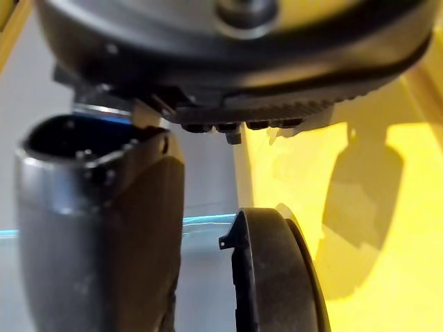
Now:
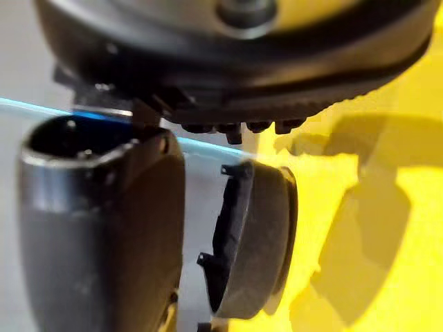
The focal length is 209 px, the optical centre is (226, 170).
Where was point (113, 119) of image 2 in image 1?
moved
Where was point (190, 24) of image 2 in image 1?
moved
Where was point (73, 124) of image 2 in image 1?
on the gripper
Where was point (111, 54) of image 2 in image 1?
on the gripper
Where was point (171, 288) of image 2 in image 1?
on the gripper
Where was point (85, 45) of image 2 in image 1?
on the gripper
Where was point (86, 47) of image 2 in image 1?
on the gripper
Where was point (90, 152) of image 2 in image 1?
on the gripper
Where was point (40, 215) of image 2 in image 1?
on the gripper
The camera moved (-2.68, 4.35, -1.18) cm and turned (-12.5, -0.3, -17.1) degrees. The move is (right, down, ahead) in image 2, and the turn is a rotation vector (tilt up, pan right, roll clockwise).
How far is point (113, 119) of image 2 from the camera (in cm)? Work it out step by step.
In image 1: it moved, so can't triangulate
Depth by eye ≈ 5.3 cm
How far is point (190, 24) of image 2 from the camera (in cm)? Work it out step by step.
In image 1: it moved, so can't triangulate
Depth by eye ≈ 4.2 cm
